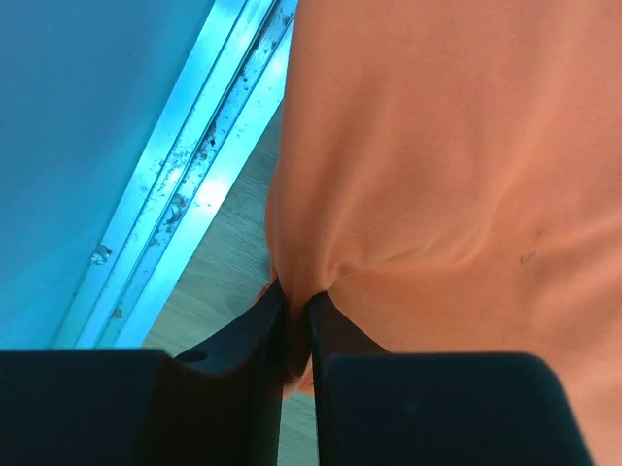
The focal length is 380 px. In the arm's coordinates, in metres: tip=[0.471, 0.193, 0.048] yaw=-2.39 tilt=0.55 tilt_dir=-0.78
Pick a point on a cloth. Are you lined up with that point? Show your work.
Cloth: pixel (445, 194)
Going straight down, the gripper lands at: (299, 279)
Gap right in the image ≈ 0.053 m
Gap up in the image ≈ 0.034 m
Image right, in the arm's axes = (cos(yaw), sin(yaw)) = (cos(-2.39), sin(-2.39)) = (-0.731, -0.683)
Image up, in the arm's axes = (-sin(yaw), cos(yaw)) = (0.683, -0.731)
Move = gap right × image right + gap up × image up = 0.053 × (-0.731, -0.683) + 0.034 × (0.683, -0.731) = (-0.016, -0.061) m
Goal = tip + move = (0.471, 0.193) + (-0.016, -0.061) = (0.455, 0.132) m
Distance to move = √((-0.016)² + (-0.061)²) = 0.063 m
Lined up (within 0.02 m)? 0.063 ≥ 0.02, so no
